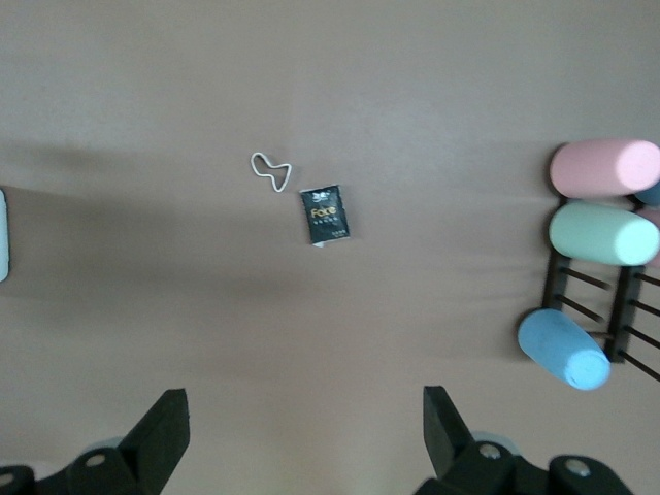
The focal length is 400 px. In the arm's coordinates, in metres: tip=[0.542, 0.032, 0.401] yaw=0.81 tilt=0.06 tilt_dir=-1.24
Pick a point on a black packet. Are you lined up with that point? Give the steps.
Black packet: pixel (322, 203)
Spot straight below the gripper: (329, 242)
Offset right in the image ≈ -0.009 m
Offset up in the image ≈ 0.056 m
Image right, in the arm's axes = (cos(yaw), sin(yaw)) = (cos(0.81), sin(0.81)) = (0.689, 0.724)
Image up, in the arm's axes = (-sin(yaw), cos(yaw)) = (-0.724, 0.689)
Move = offset right × image right + offset up × image up = -0.009 × (0.689, 0.724) + 0.056 × (-0.724, 0.689) = (-0.047, 0.032) m
New position = tip + move = (0.542, 0.032) + (-0.047, 0.032) = (0.495, 0.064) m
Length of the move = √((-0.047)² + 0.032²) = 0.057 m
Lined up (within 0.02 m)? 0.057 ≥ 0.02, so no
